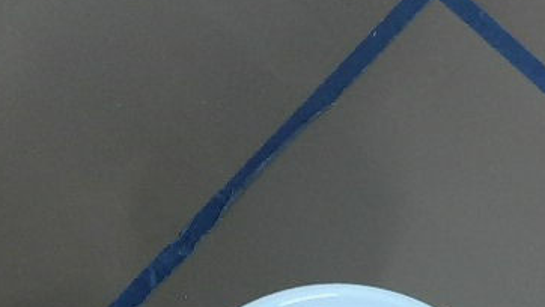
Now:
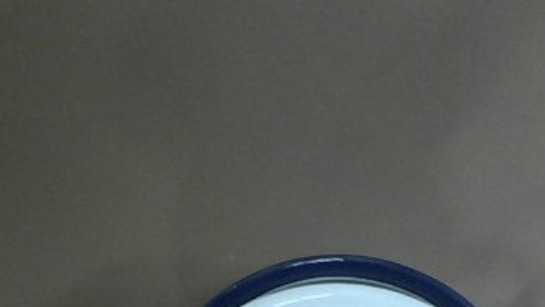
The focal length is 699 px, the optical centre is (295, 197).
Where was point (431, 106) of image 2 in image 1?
out of view
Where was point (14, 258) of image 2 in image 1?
out of view
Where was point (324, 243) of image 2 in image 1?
out of view
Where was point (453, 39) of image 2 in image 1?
out of view
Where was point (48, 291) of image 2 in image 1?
out of view
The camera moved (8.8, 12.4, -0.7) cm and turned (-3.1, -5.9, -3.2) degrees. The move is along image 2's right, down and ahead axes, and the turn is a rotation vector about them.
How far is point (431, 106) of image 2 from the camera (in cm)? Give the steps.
Match in image 1: out of view, so can't triangulate
Estimated depth ~ 29.4 cm
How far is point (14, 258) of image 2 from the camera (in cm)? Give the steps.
Match in image 1: out of view, so can't triangulate
Estimated depth ~ 29.8 cm
